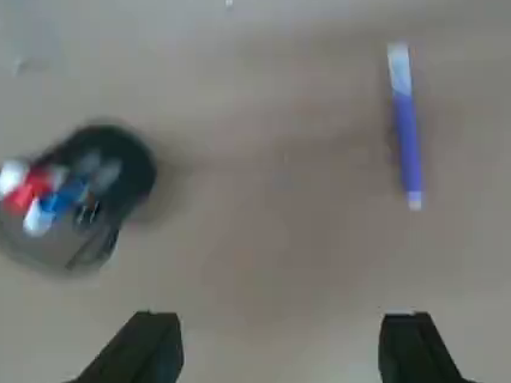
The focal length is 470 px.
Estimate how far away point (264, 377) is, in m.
0.506
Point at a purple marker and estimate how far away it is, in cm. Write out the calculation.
Pixel: (404, 113)
Endpoints: (397, 43), (416, 209)
Apparent size = √((416 − 397)² + (209 − 43)²) = 167 px
Actual size ≈ 14.7 cm
Distance = focal length × actual size ÷ apparent size = 470 × 14.7 ÷ 167 = 41.4 cm
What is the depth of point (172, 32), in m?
0.358
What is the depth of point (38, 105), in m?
0.383
